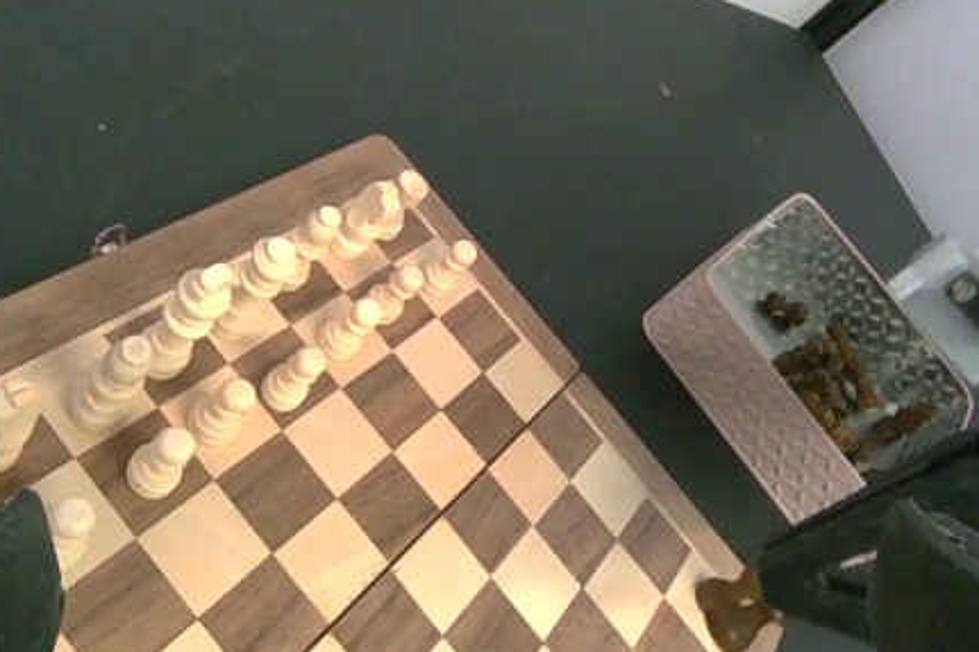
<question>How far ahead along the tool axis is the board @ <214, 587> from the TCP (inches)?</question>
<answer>4.8</answer>
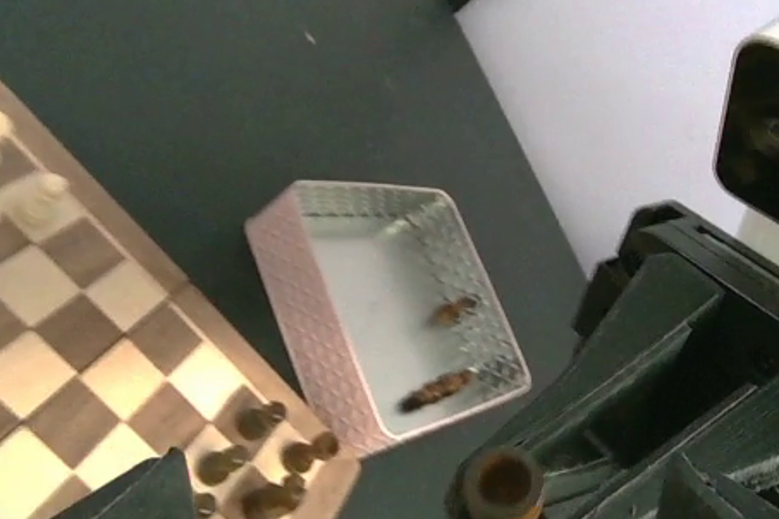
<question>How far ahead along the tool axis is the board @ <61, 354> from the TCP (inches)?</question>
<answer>6.8</answer>
